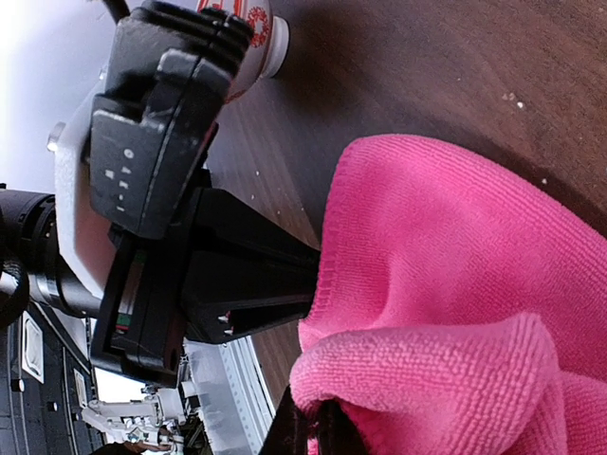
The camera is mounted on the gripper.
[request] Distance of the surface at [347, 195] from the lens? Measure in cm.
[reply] Approx. 11.6 cm
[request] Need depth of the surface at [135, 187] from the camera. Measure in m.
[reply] Approx. 0.057 m
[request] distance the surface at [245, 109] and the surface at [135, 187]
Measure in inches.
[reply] Approx. 9.7 in
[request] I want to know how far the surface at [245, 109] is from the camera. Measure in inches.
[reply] Approx. 11.0 in
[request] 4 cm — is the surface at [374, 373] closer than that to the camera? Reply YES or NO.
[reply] NO
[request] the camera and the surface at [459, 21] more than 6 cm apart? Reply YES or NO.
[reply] YES
